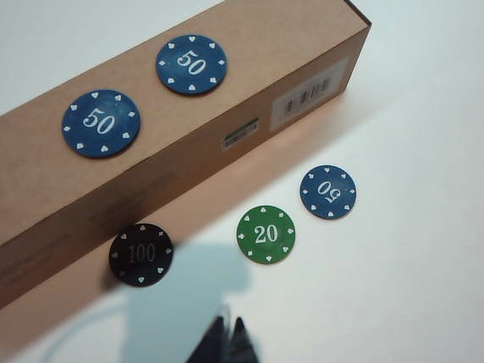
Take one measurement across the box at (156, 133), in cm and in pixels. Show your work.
Physical size ≈ 8.9 cm
Edges: (109, 59), (190, 187)
Size in pixels = √((190 - 109)² + (187 - 59)²) = 151 px
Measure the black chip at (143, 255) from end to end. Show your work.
Physical size ≈ 3.9 cm
Edges: (116, 237), (166, 271)
Size in pixels = √((166 - 116)² + (271 - 237)²) = 60 px
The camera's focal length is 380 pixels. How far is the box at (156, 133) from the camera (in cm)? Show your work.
Depth = focal length × physical size / size in pixels = 380 × 8.9 / 151 = 22.4 cm
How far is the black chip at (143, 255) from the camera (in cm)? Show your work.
Depth = focal length × physical size / size in pixels = 380 × 3.9 / 60 = 24.7 cm
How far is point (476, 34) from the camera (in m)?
0.320
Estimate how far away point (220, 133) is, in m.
0.223
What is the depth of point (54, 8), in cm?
30.8
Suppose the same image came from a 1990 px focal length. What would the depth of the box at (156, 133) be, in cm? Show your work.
Depth = focal length × physical size / size in pixels = 1990 × 8.9 / 151 = 117.3 cm
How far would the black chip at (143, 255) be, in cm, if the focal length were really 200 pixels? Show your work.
Depth = focal length × physical size / size in pixels = 200 × 3.9 / 60 = 13.0 cm
